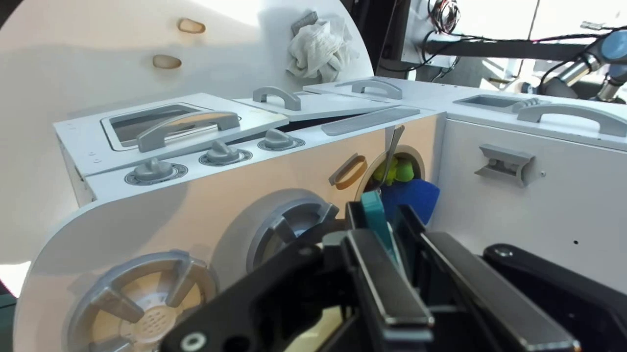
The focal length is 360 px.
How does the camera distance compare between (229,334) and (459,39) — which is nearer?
(229,334)

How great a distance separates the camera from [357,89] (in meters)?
0.756

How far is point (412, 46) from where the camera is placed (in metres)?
2.124

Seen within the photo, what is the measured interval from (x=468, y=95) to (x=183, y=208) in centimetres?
58.4

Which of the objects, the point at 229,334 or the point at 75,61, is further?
the point at 75,61

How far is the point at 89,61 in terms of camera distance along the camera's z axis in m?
0.625

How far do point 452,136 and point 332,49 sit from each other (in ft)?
1.426

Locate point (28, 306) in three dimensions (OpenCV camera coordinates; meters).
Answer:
(-0.220, 0.099, 0.276)

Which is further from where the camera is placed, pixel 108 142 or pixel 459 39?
pixel 459 39

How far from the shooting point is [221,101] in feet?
2.001

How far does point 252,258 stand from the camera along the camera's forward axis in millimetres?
394

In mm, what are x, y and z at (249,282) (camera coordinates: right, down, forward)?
(-18, 28, 97)

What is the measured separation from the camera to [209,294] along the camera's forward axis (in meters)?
0.369

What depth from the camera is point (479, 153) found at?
55.0 centimetres

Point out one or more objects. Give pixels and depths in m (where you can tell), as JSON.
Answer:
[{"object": "thin metal handle", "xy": [392, 151], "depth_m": 0.501}, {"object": "brown oval ring", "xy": [350, 172]}]

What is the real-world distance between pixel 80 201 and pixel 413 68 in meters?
1.937

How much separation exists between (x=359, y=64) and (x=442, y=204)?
530mm

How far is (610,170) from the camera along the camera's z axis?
17.03 inches
